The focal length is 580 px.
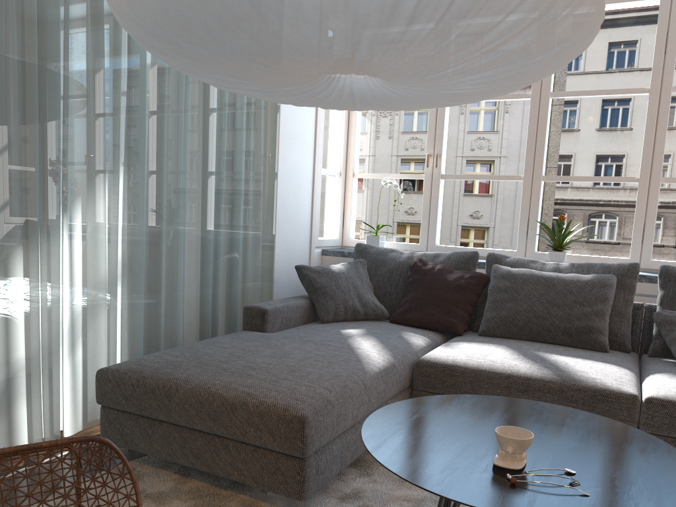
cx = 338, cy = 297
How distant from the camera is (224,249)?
3.25 meters

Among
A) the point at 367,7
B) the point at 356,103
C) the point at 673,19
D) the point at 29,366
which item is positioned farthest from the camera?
the point at 673,19

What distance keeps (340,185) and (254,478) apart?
2858 millimetres

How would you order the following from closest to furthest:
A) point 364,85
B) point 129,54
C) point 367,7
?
point 367,7 < point 364,85 < point 129,54

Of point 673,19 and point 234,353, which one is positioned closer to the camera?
point 234,353

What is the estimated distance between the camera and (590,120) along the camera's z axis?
5397cm

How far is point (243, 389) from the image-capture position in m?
2.07

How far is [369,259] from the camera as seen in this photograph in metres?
3.75

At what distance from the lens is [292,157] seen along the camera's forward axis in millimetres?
3780

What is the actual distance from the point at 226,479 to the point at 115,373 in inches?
23.4

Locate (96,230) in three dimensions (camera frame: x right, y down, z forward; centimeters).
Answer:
(-102, -28, 246)

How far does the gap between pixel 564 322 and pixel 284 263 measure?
176 cm

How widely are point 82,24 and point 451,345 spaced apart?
216 cm

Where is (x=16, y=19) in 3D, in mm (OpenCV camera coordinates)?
(-1135, -982, 2063)

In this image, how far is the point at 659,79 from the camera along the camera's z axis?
3484 mm

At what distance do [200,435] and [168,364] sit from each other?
36 centimetres

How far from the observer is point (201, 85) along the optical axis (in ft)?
9.66

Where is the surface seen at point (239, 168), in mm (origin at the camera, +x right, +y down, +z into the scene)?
(-554, -731, 3297)

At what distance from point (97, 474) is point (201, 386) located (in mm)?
589

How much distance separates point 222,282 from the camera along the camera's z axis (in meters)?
3.27

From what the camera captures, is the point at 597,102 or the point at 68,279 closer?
the point at 68,279

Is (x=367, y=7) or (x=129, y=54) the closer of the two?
(x=367, y=7)

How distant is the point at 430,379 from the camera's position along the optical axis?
2.70m
